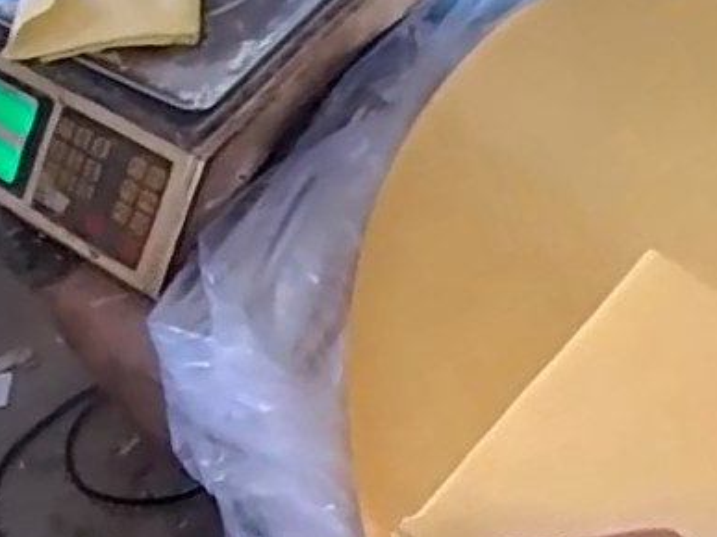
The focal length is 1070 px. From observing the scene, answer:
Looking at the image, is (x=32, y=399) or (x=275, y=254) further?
(x=32, y=399)

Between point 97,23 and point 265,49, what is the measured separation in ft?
0.391

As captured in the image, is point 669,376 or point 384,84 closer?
point 669,376

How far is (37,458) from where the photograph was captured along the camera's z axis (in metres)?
1.211

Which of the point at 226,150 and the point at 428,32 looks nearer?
the point at 226,150

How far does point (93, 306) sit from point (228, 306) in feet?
0.460

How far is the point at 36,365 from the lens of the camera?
1271 millimetres

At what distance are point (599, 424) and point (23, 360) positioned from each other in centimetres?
89.8

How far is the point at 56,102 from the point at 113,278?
12.9 centimetres

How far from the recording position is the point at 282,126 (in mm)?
716

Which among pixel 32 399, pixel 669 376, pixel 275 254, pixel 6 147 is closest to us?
pixel 669 376

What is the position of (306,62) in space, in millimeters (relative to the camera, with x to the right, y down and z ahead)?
(-35, -141, 722)

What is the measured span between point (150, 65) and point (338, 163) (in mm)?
142

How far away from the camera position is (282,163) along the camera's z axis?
72.5cm

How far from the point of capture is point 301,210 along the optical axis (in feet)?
2.295

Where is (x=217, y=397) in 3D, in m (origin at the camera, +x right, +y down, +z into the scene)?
(-0.078, 0.072, 0.602)

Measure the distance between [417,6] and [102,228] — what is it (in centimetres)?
28.9

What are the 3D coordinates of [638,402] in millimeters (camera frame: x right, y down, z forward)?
(141, 67, 537)

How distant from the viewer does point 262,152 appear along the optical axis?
71.4 cm

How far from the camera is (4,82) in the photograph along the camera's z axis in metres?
0.782

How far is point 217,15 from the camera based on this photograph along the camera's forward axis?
734mm

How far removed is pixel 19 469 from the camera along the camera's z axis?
3.966ft

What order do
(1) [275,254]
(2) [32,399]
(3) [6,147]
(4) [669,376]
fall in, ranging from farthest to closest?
1. (2) [32,399]
2. (3) [6,147]
3. (1) [275,254]
4. (4) [669,376]
